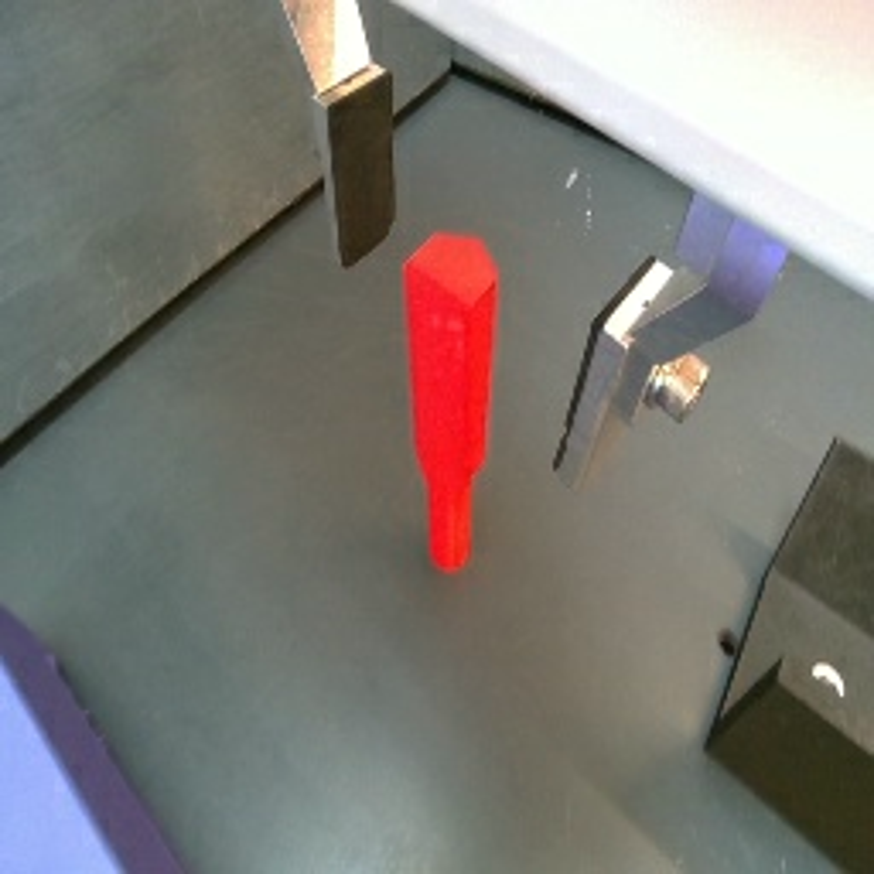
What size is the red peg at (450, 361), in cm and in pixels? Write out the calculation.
True size ≈ 9.8 cm
Endpoints: (450, 237), (450, 568)
Apparent size = 568 - 237 = 331 px
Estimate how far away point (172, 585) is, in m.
0.202
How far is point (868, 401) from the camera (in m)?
0.233
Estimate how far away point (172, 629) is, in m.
0.194
